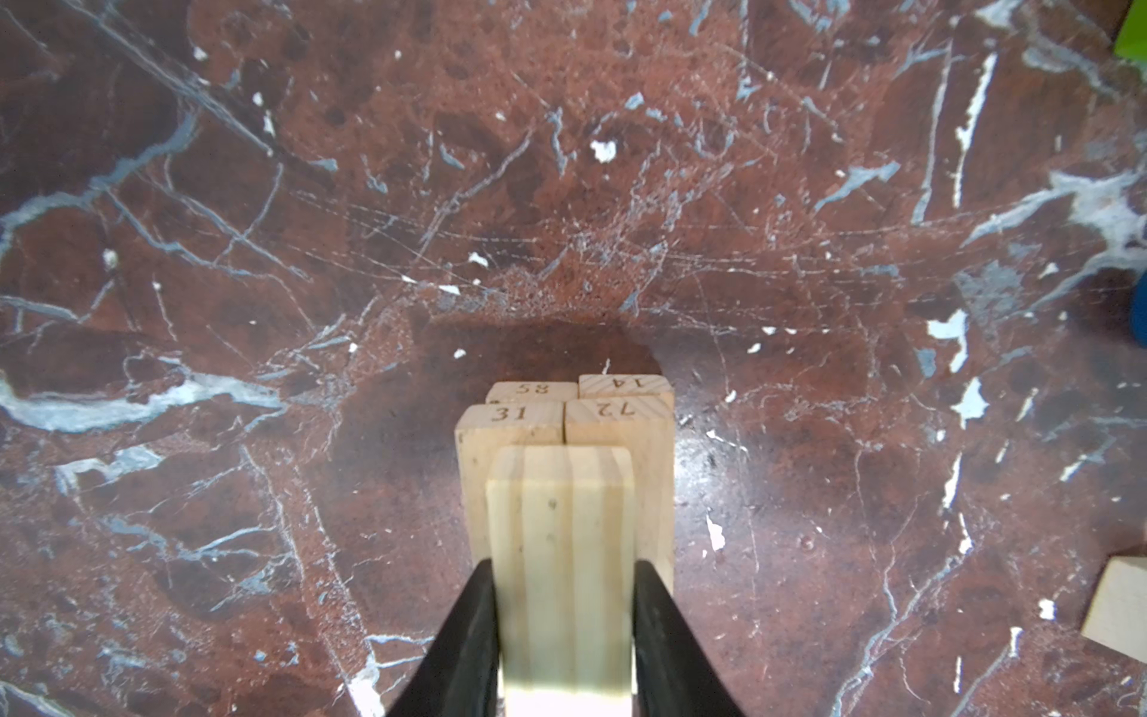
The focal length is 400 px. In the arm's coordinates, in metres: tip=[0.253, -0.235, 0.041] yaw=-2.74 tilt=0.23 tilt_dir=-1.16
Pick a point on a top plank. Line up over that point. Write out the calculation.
Top plank: at (563, 508)
Spot straight below the gripper: (567, 589)
Offset right in the image ≈ 0.000 m
Offset up in the image ≈ 0.026 m
Image right, in the arm's axes = (cos(yaw), sin(yaw)) = (cos(-2.74), sin(-2.74)) = (-0.920, -0.391)
Image up, in the arm's axes = (-sin(yaw), cos(yaw)) = (0.391, -0.920)
Move = offset right × image right + offset up × image up = 0.000 × (-0.920, -0.391) + 0.026 × (0.391, -0.920) = (0.010, -0.024) m
New position = tip + move = (0.253, -0.235) + (0.010, -0.024) = (0.263, -0.259) m
Length of the move = √(0.010² + (-0.024)²) = 0.026 m
Lined up before the move (within 0.02 m)? 0.026 ≥ 0.02, so no
